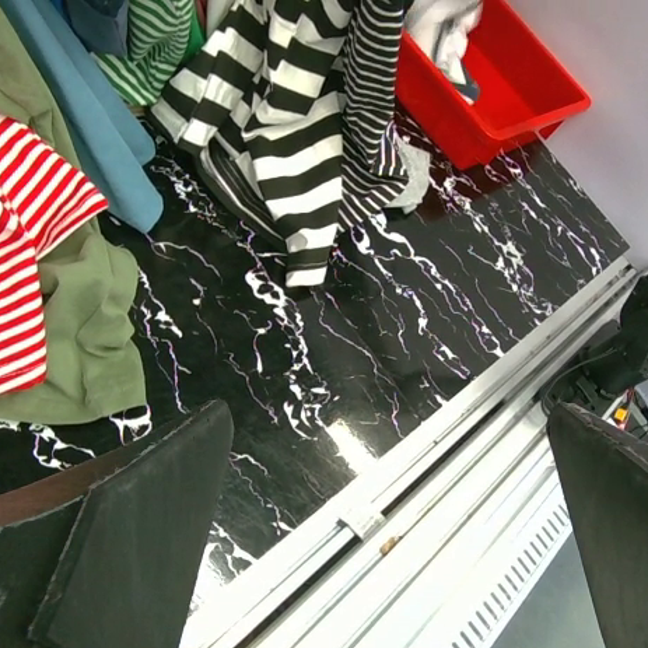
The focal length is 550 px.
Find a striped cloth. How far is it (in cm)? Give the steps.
Location: (21, 199)
Edge pixels: (28, 129), (28, 386)
Apparent size = 386 - 129 = 257 px
True size: about 16.5 cm
Distance from the camera = focal length * true size / apparent size = 550 * 16.5 / 257 = 35.3 cm
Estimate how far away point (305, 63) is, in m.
0.44
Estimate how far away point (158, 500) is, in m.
0.10
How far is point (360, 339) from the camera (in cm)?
51.4
